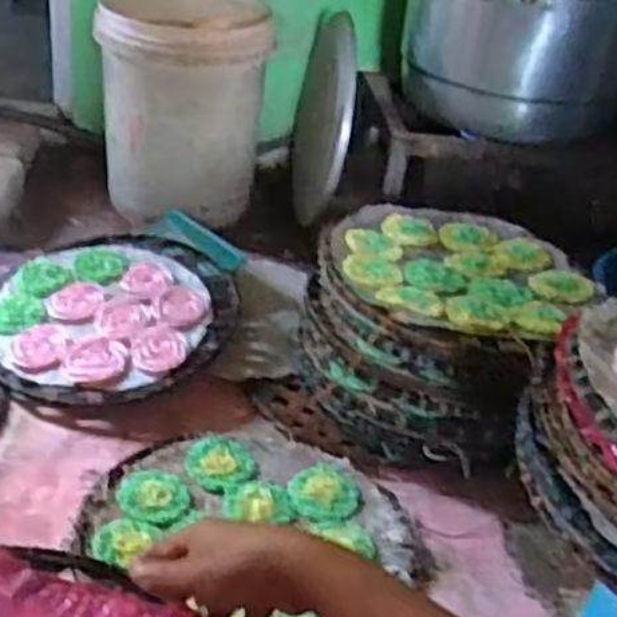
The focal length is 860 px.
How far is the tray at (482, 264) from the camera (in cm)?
116.1
